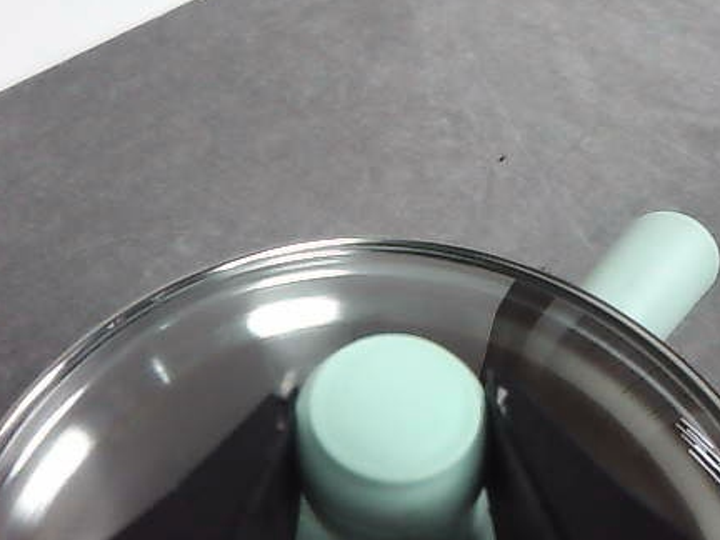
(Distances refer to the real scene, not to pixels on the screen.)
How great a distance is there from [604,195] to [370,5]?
253 mm

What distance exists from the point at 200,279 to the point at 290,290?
2.3 centimetres

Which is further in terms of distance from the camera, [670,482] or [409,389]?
[670,482]

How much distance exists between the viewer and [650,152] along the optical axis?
1.483 ft

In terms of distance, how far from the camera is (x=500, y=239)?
1.316ft

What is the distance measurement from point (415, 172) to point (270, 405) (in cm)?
34.0

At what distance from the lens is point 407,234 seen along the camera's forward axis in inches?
15.90

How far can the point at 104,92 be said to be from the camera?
1.609 ft

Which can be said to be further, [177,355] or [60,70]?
[60,70]

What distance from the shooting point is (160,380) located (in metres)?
0.181

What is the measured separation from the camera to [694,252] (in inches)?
9.10

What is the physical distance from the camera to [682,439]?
0.546 feet

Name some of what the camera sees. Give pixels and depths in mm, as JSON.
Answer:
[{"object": "lid", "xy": [182, 439], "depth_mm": 182}]

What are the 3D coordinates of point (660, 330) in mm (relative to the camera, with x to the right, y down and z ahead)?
(89, 18, 222)

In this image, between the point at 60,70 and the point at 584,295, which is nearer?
the point at 584,295

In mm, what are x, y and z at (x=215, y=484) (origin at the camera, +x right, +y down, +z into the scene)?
(-17, 25, 90)

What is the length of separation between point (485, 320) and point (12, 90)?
41.2cm

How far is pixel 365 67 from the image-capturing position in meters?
0.513
